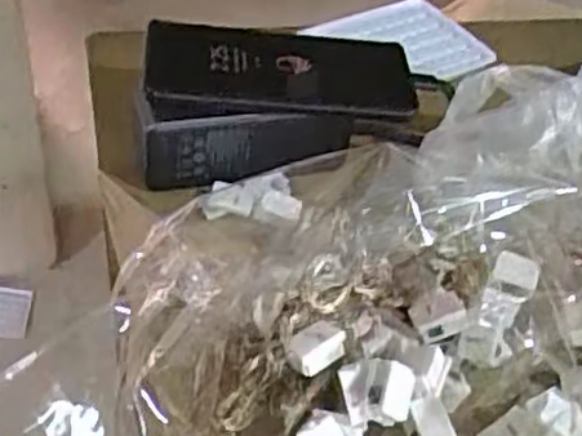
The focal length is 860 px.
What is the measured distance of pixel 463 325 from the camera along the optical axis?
16.94 inches

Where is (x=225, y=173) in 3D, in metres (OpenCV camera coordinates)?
(-0.040, -0.027, 0.515)

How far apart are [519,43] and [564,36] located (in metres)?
0.04

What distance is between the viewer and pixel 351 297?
43.2cm

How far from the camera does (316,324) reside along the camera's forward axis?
413 millimetres

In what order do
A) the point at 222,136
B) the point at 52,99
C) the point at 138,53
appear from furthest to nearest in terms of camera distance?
the point at 52,99, the point at 138,53, the point at 222,136

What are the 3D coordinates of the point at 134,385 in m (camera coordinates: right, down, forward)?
(-0.064, 0.068, 0.351)

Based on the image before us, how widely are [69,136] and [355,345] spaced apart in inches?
48.74

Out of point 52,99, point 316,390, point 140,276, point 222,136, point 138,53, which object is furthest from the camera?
point 52,99

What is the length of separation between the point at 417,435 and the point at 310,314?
7.7 cm

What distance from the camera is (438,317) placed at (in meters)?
0.43

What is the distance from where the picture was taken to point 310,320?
0.42m

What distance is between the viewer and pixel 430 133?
0.51 metres

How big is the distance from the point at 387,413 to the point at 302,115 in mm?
192

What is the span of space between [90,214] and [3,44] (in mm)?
484

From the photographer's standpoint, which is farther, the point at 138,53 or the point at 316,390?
the point at 138,53

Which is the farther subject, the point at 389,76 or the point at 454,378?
the point at 389,76

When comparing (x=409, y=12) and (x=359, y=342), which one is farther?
(x=409, y=12)

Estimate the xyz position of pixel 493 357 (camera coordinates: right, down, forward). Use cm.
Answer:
(10.2, 7.1, 43.0)

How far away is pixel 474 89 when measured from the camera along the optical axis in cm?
51.9

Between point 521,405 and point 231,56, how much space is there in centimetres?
25.9

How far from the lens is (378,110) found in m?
0.52

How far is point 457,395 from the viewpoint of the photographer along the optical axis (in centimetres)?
42.4
